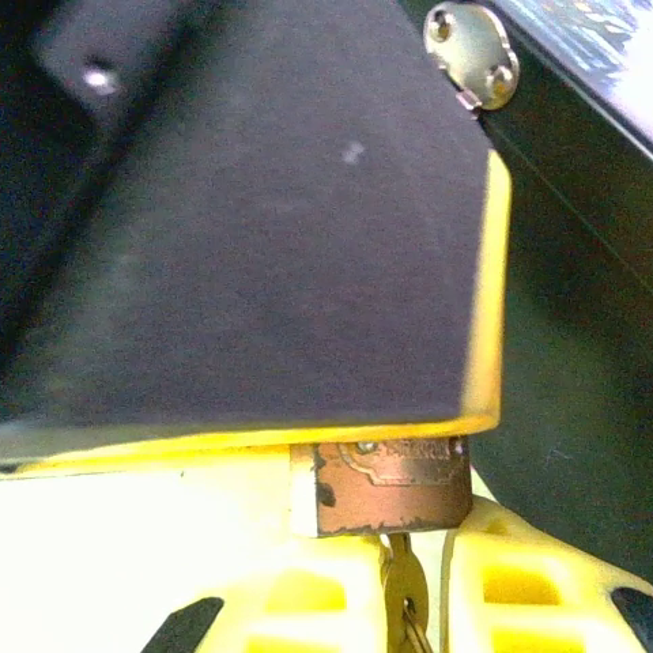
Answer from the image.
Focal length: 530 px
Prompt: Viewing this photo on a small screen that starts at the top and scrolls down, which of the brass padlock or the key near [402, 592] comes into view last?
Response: The key

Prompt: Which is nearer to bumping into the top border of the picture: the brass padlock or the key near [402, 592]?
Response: The brass padlock

